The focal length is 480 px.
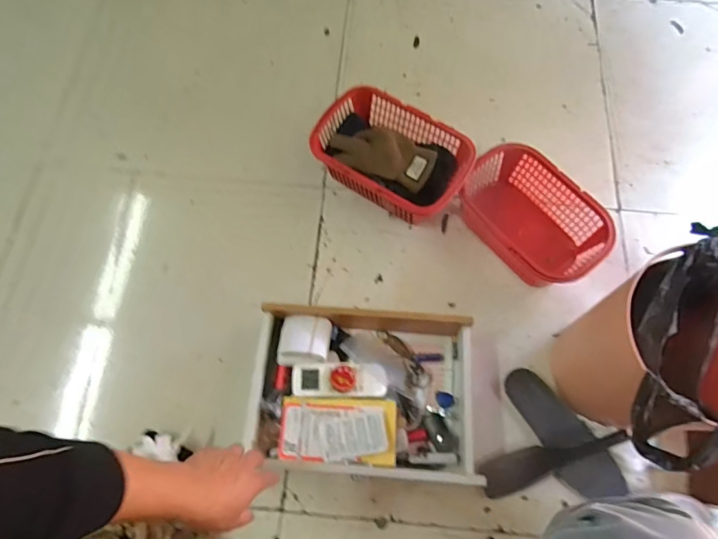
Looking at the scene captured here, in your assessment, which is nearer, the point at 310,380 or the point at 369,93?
the point at 310,380

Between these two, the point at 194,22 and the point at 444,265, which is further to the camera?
the point at 194,22

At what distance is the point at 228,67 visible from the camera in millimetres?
1147

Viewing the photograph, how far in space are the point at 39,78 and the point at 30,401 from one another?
0.75m

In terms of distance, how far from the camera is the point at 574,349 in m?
0.86

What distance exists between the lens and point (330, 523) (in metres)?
0.76

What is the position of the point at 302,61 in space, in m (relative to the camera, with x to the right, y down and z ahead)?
(-0.138, -0.511, 1.170)

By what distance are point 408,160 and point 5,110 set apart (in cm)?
89.2

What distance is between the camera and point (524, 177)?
95.6 cm

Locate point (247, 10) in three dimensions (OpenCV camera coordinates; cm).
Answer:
(-29.3, -68.3, 125.4)

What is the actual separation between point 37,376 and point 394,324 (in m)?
0.72

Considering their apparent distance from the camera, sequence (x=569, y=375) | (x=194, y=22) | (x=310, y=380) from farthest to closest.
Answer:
(x=194, y=22), (x=569, y=375), (x=310, y=380)

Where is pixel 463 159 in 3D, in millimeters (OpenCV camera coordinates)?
(199, -210, 906)

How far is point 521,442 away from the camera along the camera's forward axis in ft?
2.61

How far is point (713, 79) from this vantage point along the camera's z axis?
117.9 cm

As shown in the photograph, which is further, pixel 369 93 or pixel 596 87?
pixel 596 87

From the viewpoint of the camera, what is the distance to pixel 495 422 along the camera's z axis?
816 mm

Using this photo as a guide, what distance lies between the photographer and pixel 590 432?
78.6cm

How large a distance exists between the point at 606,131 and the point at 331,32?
705mm

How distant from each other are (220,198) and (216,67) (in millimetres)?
359

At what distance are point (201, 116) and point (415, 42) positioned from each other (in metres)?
0.56

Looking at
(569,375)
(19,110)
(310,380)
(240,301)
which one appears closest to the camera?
(310,380)

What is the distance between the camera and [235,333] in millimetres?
942
